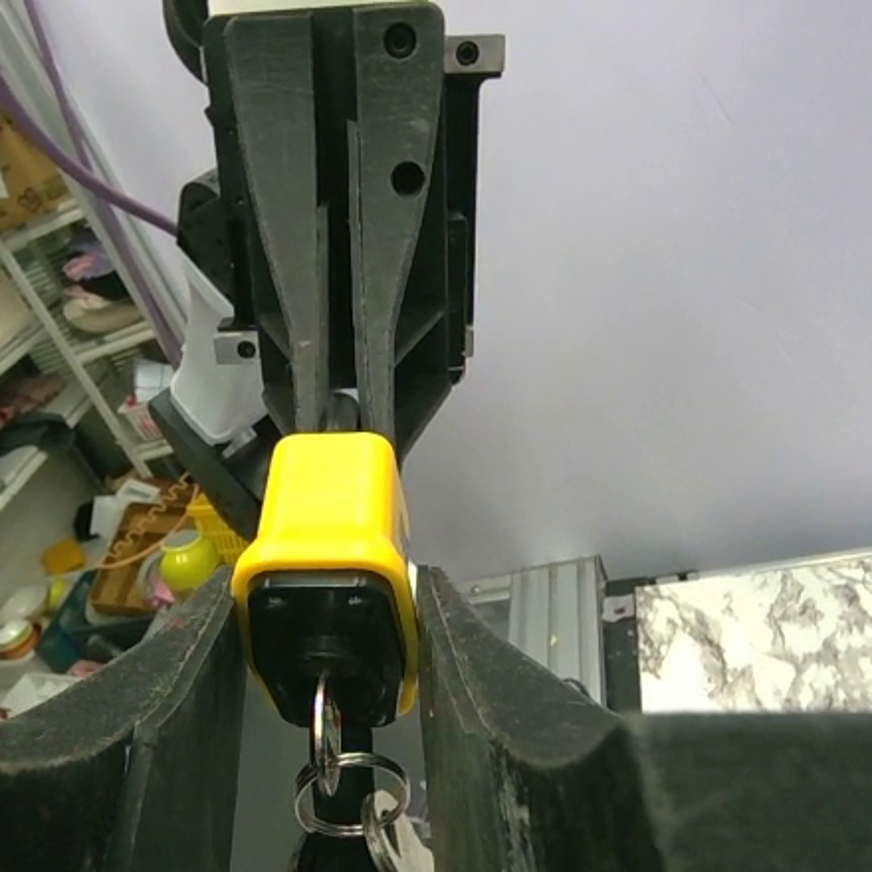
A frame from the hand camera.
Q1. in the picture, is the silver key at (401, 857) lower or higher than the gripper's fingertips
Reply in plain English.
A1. The silver key at (401, 857) is lower in the picture.

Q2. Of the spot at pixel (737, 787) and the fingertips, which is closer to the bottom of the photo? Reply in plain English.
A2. The spot at pixel (737, 787) is nearer the bottom of the photo than the fingertips.

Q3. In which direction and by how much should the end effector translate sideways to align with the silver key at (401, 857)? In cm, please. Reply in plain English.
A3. To line the gripper up with the silver key at (401, 857), it needs to move 1.1 centimetres right.

